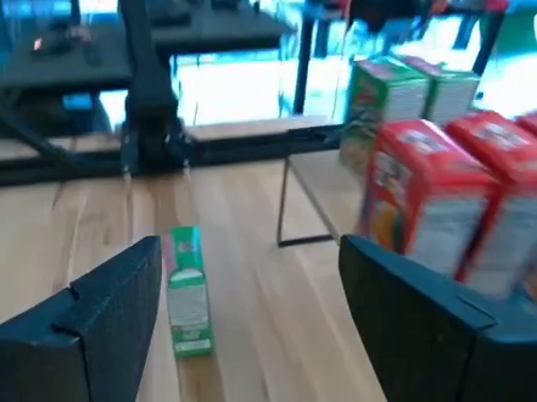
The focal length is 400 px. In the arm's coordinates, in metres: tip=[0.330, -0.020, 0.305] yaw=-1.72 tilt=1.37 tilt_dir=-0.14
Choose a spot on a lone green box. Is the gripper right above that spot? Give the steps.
Lone green box: at (185, 291)
Spot straight below the gripper: below the picture
Gap right in the picture ~ -0.042 m
Gap up in the picture ~ 0.168 m
Picture right, in the arm's axes = (cos(yaw), sin(yaw)) = (cos(-1.72), sin(-1.72)) = (-0.149, -0.989)
Picture up, in the arm's axes = (-sin(yaw), cos(yaw)) = (0.989, -0.149)
Move = gap right * picture right + gap up * picture up = -0.042 * (-0.149, -0.989) + 0.168 * (0.989, -0.149) = (0.172, 0.017) m
New position = tip + move = (0.330, -0.020) + (0.172, 0.017) = (0.502, -0.003) m
Length of the move = sqrt(0.172**2 + 0.017**2) = 0.173 m
Lined up (within 0.02 m)? 0.173 >= 0.02, so no
